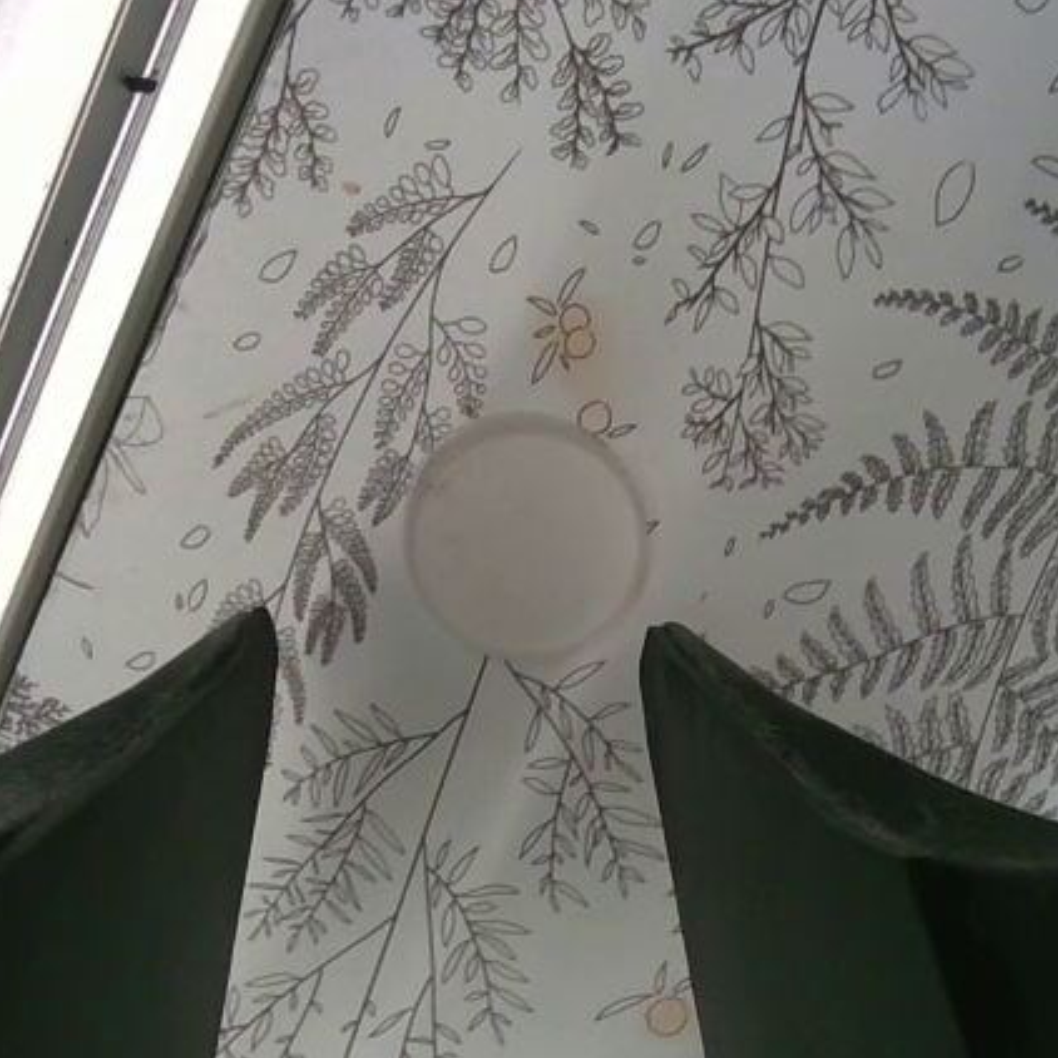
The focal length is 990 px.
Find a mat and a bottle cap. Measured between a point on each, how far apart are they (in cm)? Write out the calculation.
Mat: pixel (966, 244), depth ≈ 16.1 cm
Bottle cap: pixel (527, 532), depth ≈ 17.0 cm
Offset across the image ≈ 8.6 cm
Depth offset = 17.0 - 16.1 = 0.9 cm
Distance = √(offset across the image² + depth offset²) = √(8.6² + 0.9²) = 8.6 cm
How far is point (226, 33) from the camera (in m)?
0.155
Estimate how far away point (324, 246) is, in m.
0.160
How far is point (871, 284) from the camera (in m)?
0.163
